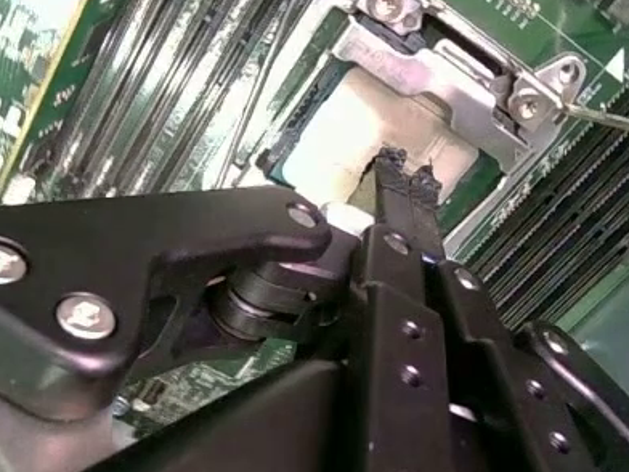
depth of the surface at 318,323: 4.5 inches
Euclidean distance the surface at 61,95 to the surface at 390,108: 3.2 inches
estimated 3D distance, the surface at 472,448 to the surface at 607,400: 1.3 inches
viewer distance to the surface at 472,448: 3.4 inches
